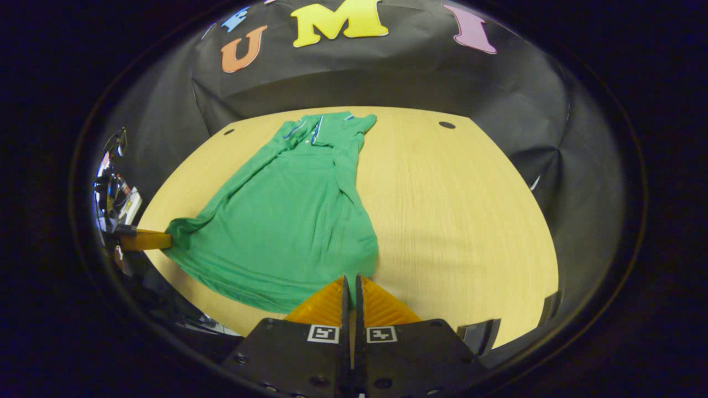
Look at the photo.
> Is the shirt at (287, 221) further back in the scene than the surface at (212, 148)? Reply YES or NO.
NO
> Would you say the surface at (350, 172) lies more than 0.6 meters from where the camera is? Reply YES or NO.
NO
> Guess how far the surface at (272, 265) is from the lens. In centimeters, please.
20.1 centimeters, roughly.
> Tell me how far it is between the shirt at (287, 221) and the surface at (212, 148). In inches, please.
About 21.9 inches, straight-line.
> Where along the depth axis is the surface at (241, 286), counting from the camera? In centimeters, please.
Close to 17.6 centimeters.
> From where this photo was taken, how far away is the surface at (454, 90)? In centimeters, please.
That's 42.7 centimeters.
